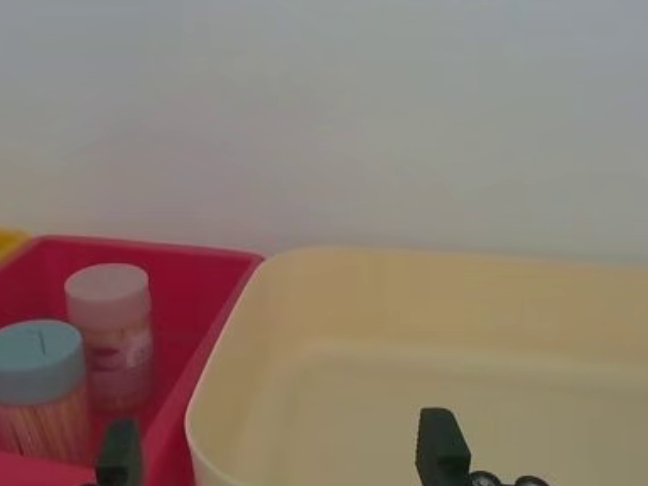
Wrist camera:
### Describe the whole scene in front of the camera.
A red bin on the left holds two clear cylindrical containers, one with a blue-grey lid and one with a pink lid. Beside it is a larger cream bin whose visible part looks empty, with a pale plain wall behind. Two dark gripper fingers show at the bottom edge, and a bit of something yellow is at the far left.

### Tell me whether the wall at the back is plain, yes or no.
Yes, the wall at the back is plain and pale.

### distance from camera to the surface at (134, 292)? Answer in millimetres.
About 376 millimetres from the camera.

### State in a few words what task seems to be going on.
Moving containers between bins

